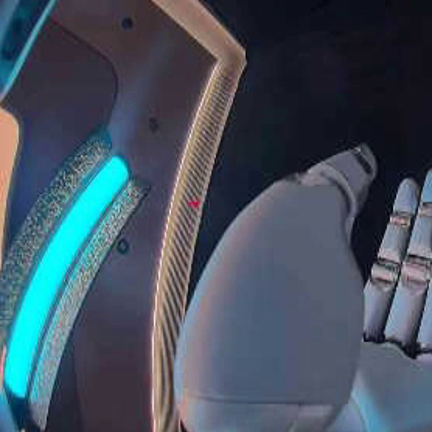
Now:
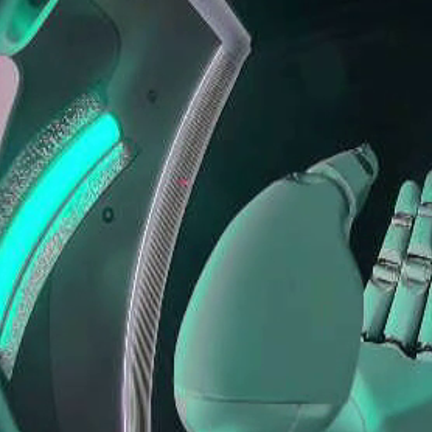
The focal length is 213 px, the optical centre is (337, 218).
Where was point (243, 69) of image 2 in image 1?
[241, 83]
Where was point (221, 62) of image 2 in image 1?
[218, 80]
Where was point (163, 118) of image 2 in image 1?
[167, 145]
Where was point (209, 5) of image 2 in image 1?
[199, 25]
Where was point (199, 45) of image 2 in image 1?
[195, 67]
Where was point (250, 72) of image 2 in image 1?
[248, 85]
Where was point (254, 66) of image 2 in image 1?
[251, 78]
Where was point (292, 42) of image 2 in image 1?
[287, 49]
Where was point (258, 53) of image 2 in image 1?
[254, 65]
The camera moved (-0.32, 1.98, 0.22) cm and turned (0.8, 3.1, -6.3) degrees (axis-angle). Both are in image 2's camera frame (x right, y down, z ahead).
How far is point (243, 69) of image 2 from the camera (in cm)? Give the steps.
Same point in image 1: (241, 83)
Lens distortion: too large to triangulate
Estimated depth ≈ 132.4 cm
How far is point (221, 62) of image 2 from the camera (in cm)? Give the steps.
Same point in image 1: (218, 80)
Lens distortion: too large to triangulate
Estimated depth ≈ 125.2 cm
